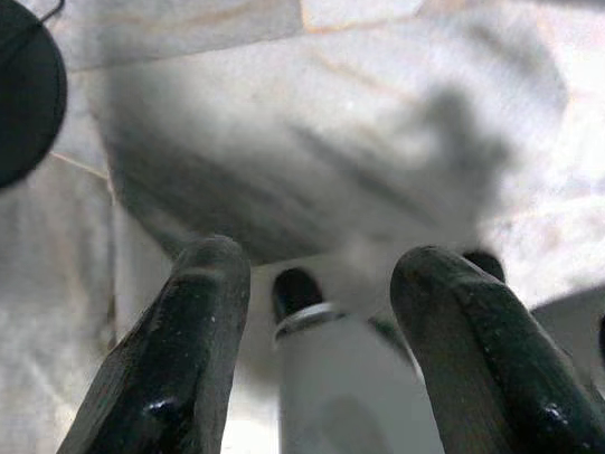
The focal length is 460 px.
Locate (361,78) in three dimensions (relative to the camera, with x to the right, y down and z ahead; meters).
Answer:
(0.084, -0.212, 0.648)

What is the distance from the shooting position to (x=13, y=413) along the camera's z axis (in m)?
0.611

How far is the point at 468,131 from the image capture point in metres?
0.659

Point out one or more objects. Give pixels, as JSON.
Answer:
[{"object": "white robot leg", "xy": [348, 402]}]

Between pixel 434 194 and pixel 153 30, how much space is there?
1.508 ft

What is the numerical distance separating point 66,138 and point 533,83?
67.3cm

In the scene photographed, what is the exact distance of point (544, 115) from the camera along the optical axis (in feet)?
2.191

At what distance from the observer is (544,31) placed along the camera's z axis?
0.671 meters

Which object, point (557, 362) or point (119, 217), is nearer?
point (557, 362)

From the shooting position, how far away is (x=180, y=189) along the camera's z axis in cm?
62.7

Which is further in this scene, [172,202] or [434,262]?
[172,202]

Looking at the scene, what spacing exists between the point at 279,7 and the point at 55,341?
562 mm

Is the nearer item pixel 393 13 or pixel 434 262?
pixel 434 262

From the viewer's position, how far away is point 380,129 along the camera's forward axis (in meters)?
0.649

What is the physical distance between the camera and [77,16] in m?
0.623

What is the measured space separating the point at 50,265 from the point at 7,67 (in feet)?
0.902

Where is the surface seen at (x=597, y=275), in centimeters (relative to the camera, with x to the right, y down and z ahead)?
(42.7, 7.0, 66.7)

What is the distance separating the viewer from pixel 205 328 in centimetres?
6.4
